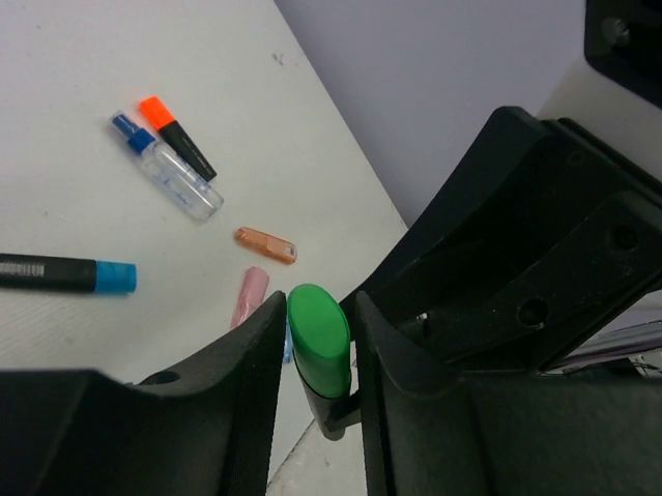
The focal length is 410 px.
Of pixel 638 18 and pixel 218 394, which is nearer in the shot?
pixel 218 394

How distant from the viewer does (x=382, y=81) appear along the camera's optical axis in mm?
755

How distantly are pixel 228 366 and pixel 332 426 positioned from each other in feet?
0.27

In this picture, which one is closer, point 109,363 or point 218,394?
point 218,394

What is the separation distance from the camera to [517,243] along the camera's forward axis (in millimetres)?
154

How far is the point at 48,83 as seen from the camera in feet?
1.22

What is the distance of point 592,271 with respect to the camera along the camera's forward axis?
0.377 feet

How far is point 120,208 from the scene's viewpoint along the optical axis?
1.240 ft

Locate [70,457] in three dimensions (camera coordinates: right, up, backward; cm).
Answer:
(-2.1, -1.7, -3.3)

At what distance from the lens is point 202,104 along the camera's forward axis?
0.51 m

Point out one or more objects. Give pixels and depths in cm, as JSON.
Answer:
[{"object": "green cap", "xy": [319, 337], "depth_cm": 11.6}, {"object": "orange-capped highlighter", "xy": [178, 135], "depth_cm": 44.2}, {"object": "blue-capped bottle", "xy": [166, 167], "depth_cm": 40.7}]

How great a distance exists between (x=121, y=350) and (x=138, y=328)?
0.02 meters

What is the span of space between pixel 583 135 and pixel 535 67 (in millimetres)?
611

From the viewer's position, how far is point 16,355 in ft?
0.92

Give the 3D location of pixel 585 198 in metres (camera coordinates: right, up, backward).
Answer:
(0.083, 0.016, -0.130)

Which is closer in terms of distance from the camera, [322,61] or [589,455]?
[589,455]

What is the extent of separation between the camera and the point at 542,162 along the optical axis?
139mm

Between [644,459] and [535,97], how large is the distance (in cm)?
74.4
